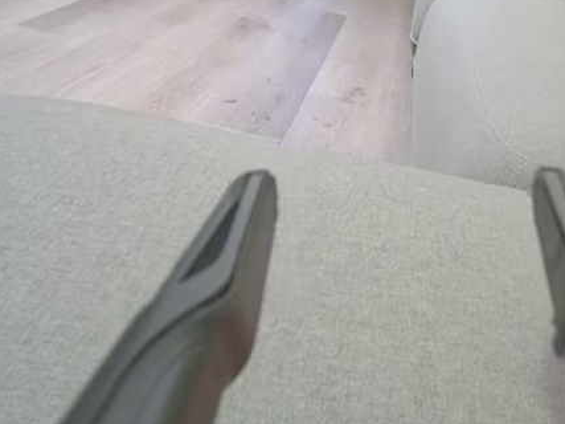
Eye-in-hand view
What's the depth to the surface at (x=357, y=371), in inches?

Around 10.5 in

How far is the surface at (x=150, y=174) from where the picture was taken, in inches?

Around 15.3 in

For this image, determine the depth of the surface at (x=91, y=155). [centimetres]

Around 40.4 cm

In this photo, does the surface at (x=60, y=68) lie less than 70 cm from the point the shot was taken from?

Nope

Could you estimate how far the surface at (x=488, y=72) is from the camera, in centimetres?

Around 82.9 cm

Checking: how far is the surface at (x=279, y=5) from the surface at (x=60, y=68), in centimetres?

Around 101.4 cm

